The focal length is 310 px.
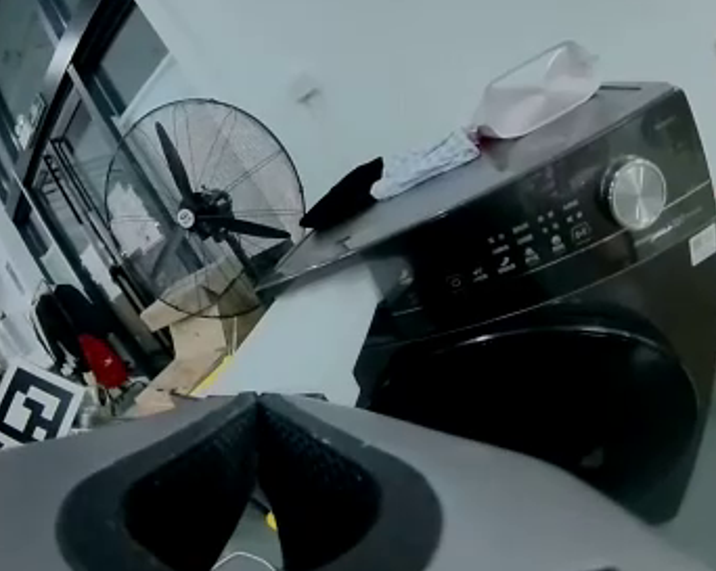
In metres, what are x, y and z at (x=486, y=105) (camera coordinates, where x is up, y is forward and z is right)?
(0.239, 0.406, 0.191)

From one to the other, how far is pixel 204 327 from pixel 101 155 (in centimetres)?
173.0

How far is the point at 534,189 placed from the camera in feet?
0.982

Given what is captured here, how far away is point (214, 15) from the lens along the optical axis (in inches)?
34.47

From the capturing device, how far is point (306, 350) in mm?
355

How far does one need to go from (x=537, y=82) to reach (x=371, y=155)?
756mm

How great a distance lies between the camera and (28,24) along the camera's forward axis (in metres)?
1.252

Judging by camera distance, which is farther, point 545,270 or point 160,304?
point 160,304

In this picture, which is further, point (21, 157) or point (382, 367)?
point (21, 157)

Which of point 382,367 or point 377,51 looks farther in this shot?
point 377,51

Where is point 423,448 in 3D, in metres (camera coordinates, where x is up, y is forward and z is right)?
(-0.041, 0.081, 0.018)

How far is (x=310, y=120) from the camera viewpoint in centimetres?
105.0

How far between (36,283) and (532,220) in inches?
191.60

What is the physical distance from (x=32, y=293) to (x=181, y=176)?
395.6 cm

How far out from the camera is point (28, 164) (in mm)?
1869

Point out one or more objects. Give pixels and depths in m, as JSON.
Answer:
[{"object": "round door", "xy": [537, 387], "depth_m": 0.333}]

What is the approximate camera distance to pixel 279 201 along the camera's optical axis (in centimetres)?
98.2

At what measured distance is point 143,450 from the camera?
0.197 ft
